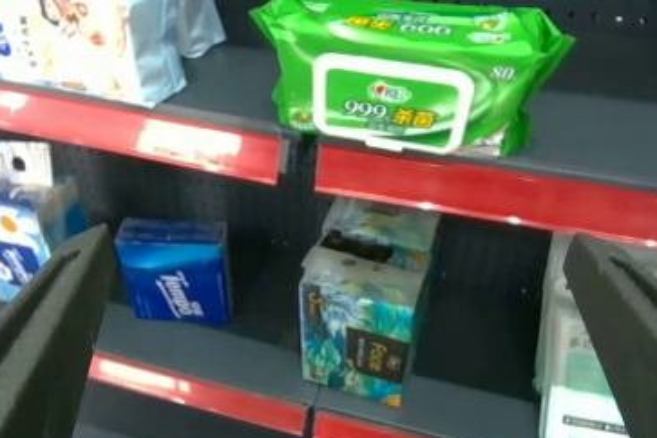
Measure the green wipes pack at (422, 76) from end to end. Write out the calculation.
Physical size ≈ 18.4 cm
Edge pixels: (281, 66), (539, 85)
Size in the image = √((539 - 281)² + (85 - 66)²) = 259 px
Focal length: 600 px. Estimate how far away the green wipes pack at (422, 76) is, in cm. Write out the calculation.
Distance = focal length × physical size / size in the image = 600 × 18.4 / 259 = 42.6 cm
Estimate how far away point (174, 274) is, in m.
0.801
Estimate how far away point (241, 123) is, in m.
0.497
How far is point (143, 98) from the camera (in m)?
0.514
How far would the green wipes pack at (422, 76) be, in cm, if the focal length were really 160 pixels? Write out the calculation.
Distance = focal length × physical size / size in the image = 160 × 18.4 / 259 = 11.4 cm
